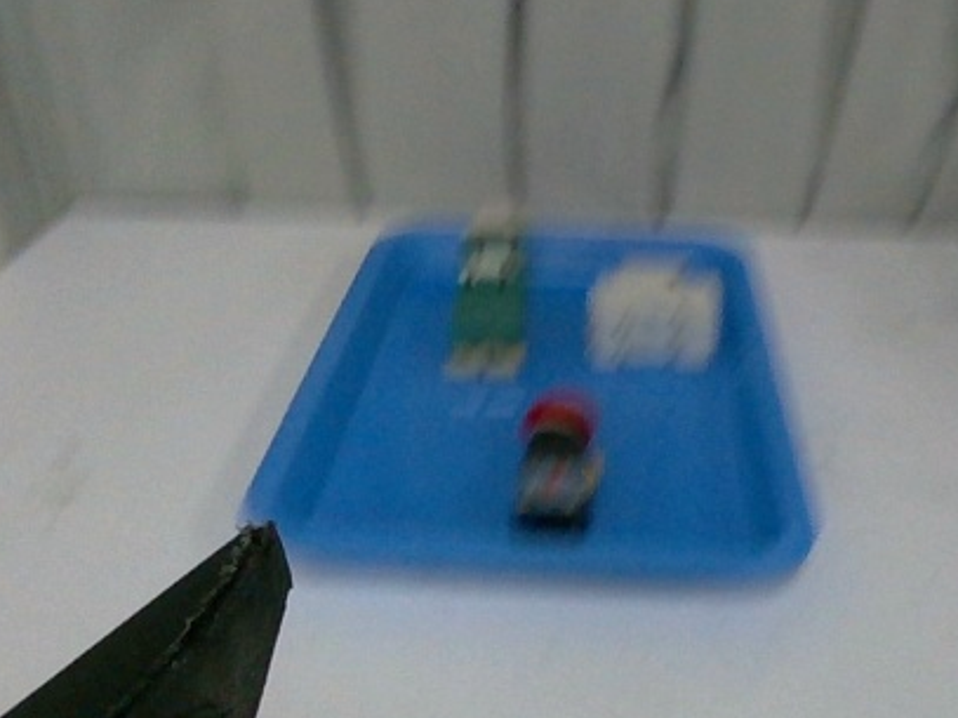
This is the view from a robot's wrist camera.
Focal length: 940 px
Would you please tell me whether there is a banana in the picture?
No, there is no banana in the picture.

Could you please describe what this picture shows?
A blurry view of a shallow blue tray on a white surface, holding a green object, a whitish object and a small dark object with a red top, with a dark gripper tip at the lower left.

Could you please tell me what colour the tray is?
Blue

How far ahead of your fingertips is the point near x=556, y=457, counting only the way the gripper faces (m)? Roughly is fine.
Roughly 0.29 metres.

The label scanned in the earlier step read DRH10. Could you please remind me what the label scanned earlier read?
DRH10

